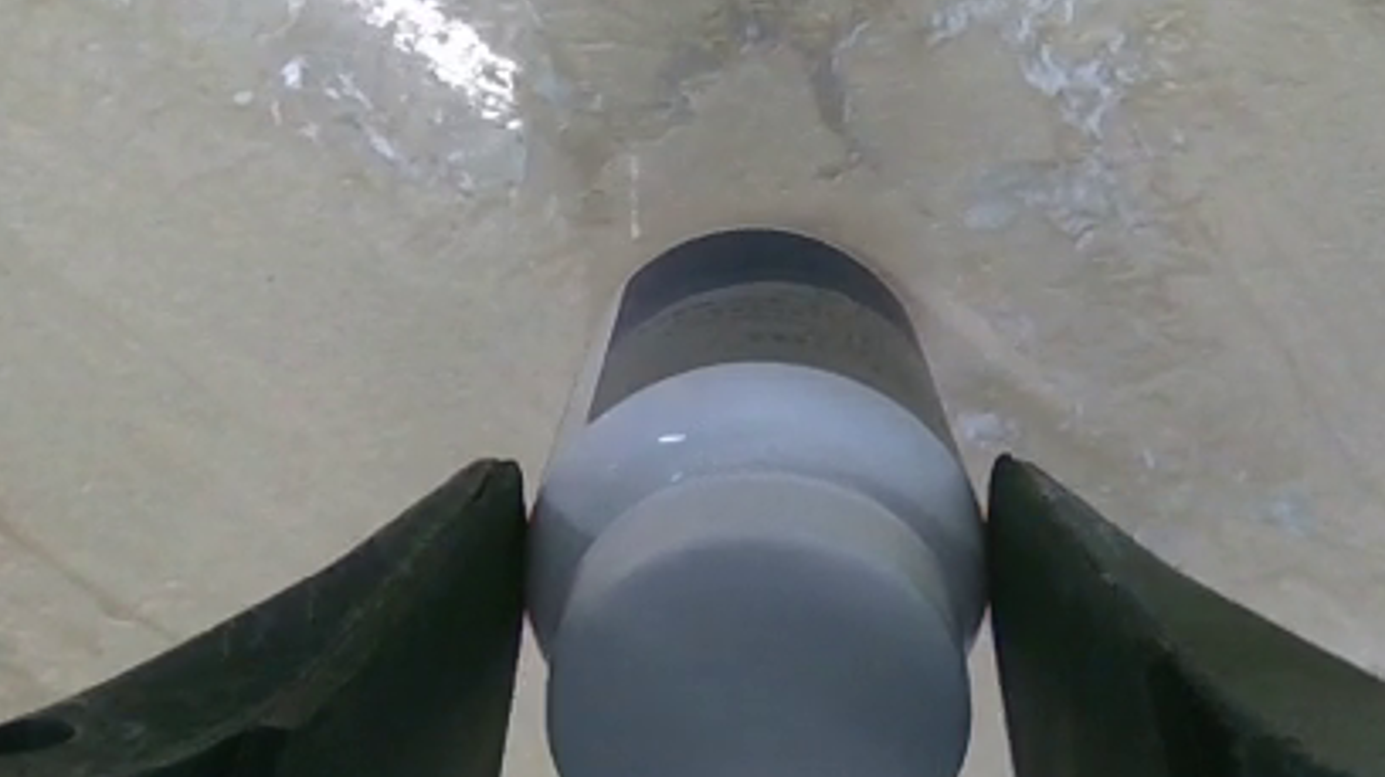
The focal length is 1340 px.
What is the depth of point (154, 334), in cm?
20.3
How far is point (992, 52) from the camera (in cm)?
18.8
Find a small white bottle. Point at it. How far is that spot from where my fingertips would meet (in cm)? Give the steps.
Where the fingertips would meet: at (754, 487), depth ≈ 14.9 cm
Small white bottle: at (758, 595), depth ≈ 12.1 cm
Ahead = object depth - fingertip depth = 12.1 - 14.9 = -2.8 cm
Right of the fingertips ≈ 0.1 cm
Down from the fingertips ≈ 0.7 cm
Straight-line distance = √(ahead² + right² + down²) = √((-2.8)² + 0.1² + 0.7²) = 2.9 cm
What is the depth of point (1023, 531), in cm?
12.7
